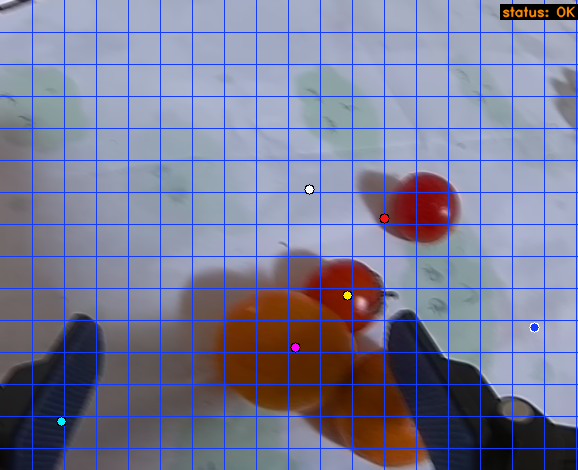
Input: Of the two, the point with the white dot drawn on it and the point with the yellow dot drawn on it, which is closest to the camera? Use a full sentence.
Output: Of the point with the white dot drawn on it and the point with the yellow dot drawn on it, the camera is closer to the point with the yellow dot drawn on it.
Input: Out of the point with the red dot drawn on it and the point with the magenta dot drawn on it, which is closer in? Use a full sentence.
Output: Out of the point with the red dot drawn on it and the point with the magenta dot drawn on it, closest to the camera is the point with the magenta dot drawn on it.
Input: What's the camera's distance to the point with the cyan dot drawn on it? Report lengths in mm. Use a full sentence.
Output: From the lens, the point with the cyan dot drawn on it is about 83 millimeters away.
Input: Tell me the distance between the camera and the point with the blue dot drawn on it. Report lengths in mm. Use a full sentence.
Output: The depth at the point with the blue dot drawn on it is 184 millimeters.
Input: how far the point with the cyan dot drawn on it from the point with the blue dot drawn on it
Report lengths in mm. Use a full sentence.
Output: As the crow flies, the point with the cyan dot drawn on it to the point with the blue dot drawn on it is 189 millimeters.
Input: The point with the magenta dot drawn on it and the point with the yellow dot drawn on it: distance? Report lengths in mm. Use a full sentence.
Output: The point with the yellow dot drawn on it lies at a distance from the point with the magenta dot drawn on it of about 32 millimeters.
